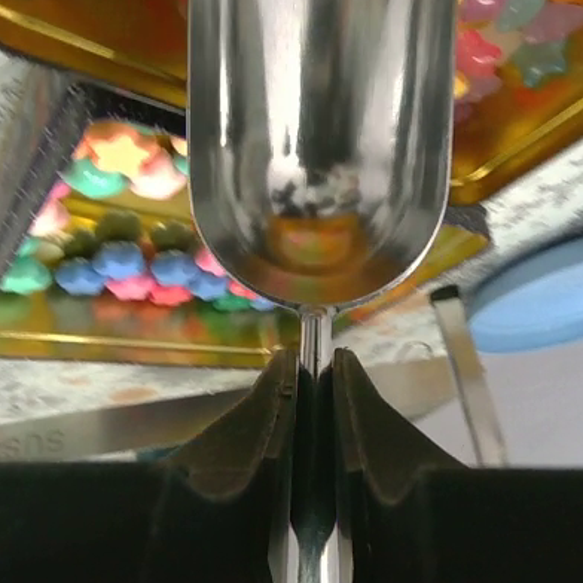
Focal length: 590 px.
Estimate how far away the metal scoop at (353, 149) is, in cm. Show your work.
Actual size ≈ 5.5 cm
Opposite edges: (191, 149), (449, 149)
Size in pixels = 449 - 191 = 258 px
Distance from the camera = focal length · actual size / size in pixels = 590 · 5.5 / 258 = 12.6 cm
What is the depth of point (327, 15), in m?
0.116
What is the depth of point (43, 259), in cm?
26.0
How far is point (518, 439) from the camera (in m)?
0.576
